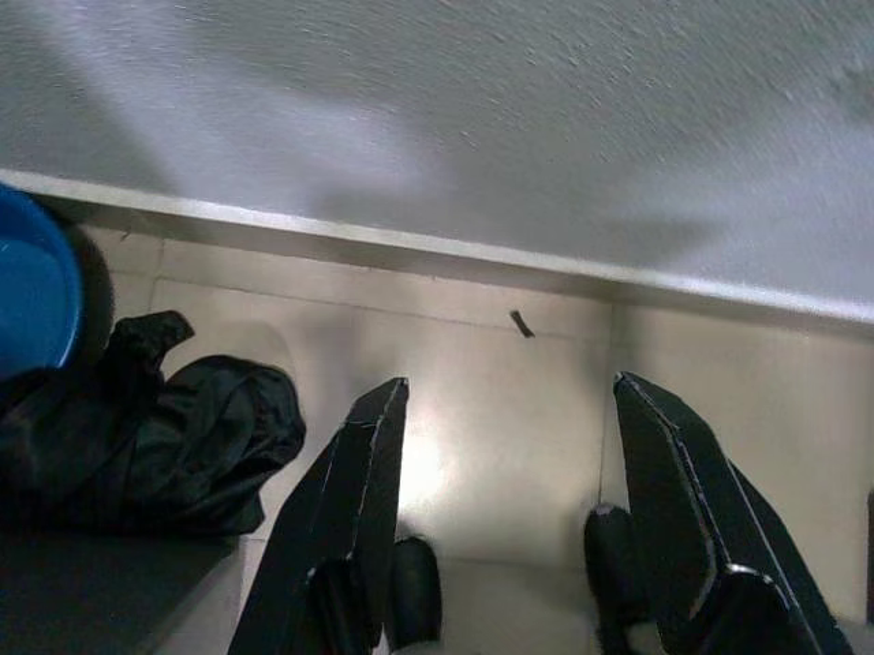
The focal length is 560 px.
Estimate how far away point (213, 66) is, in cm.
34.3
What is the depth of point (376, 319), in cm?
69.5
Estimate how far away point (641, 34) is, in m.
0.269
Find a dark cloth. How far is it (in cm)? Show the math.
Location: (152, 435)
Edge pixels: (152, 313), (152, 534)
Apparent size = 534 - 313 = 221 px
True size: about 24.4 cm
Depth = focal length * true size / apparent size = 560 * 24.4 / 221 = 61.8 cm
